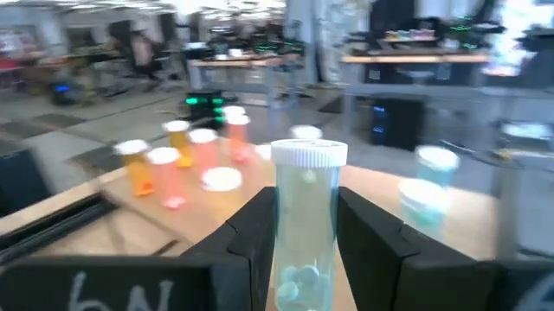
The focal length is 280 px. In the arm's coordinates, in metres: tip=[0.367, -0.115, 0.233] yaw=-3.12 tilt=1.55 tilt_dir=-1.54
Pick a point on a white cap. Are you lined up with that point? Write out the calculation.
White cap: at (309, 153)
Where the gripper would land if lowered vertically: (302, 200)
Error right in the image: about 0.004 m
Error up in the image: about -0.008 m (measured in the arm's xy plane; from this camera angle, the point appears above the landing spot)
Image right, in the arm's axes = (cos(yaw), sin(yaw)) = (cos(-3.12), sin(-3.12)) = (-1.000, -0.022)
Image up, in the arm's axes = (-sin(yaw), cos(yaw)) = (0.022, -1.000)
Move = error right * image right + error up * image up = 0.004 * (-1.000, -0.022) + (-0.008) * (0.022, -1.000) = (-0.004, 0.008) m
New position = tip + move = (0.367, -0.115) + (-0.004, 0.008) = (0.363, -0.107) m
Length of the move = sqrt((-0.004)^2 + 0.008^2) = 0.009 m
Lined up (within 0.02 m)? 0.009 < 0.02, so yes
